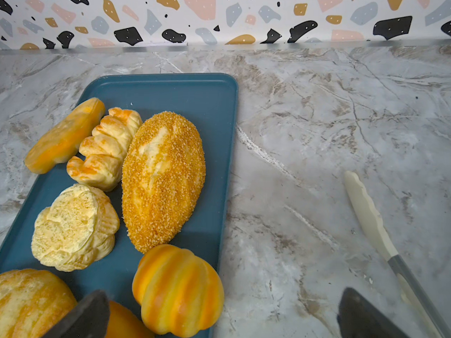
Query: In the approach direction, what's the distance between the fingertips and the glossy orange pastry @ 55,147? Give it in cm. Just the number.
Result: 23.0
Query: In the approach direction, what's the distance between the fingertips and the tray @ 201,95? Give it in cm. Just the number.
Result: 32.9
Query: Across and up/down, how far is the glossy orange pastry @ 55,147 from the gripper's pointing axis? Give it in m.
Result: left: 0.217, down: 0.033
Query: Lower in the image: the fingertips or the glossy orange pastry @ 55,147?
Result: the fingertips
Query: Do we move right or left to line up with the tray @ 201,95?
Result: left
